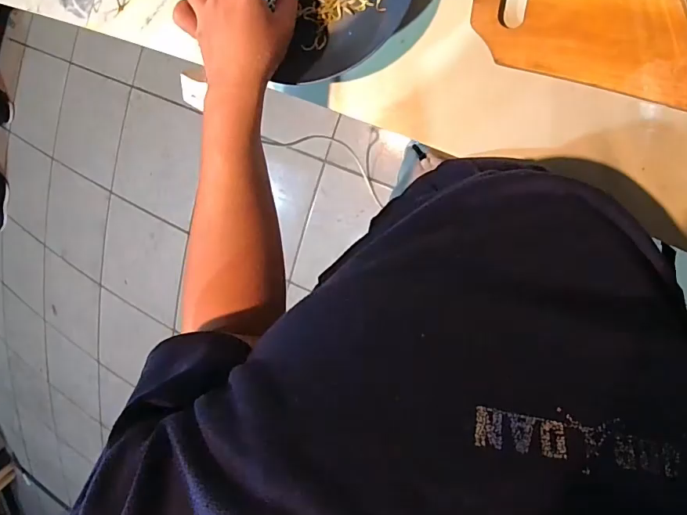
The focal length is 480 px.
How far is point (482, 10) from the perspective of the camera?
0.373m

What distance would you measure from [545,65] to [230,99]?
27.1cm

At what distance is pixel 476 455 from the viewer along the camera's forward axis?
0.520ft

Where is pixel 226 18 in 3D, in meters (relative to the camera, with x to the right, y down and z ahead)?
(-0.103, -0.189, 0.351)

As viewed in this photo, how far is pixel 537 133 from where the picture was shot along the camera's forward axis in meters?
0.407

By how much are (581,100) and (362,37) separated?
0.693 feet

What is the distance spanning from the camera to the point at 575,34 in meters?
0.353

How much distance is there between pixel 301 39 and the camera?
1.403 feet

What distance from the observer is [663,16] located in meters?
0.321

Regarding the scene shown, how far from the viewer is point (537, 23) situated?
14.27 inches

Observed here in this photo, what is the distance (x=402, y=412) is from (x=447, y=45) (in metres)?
0.352

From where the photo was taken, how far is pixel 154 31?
0.490m

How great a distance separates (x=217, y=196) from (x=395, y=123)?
7.12 inches

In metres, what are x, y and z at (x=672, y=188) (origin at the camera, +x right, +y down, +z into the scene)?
(0.306, -0.062, 0.372)

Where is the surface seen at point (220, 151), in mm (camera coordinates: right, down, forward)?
(-102, -83, 375)

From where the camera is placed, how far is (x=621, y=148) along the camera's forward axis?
384mm
